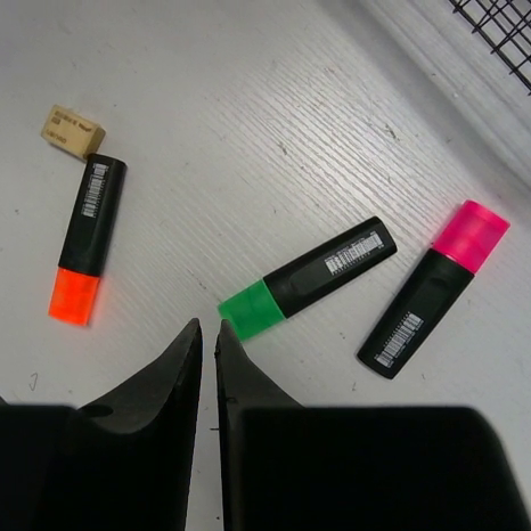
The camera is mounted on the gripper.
From one end to the other, the orange-capped highlighter at <84, 251> is roughly 4.1 inches.
Comparing how far the pink-capped highlighter at <472, 234> and the orange-capped highlighter at <84, 251> are from the camera, the nearer is the pink-capped highlighter.
The maximum extent of the tan eraser at <70, 131> is roughly 1.4 inches.
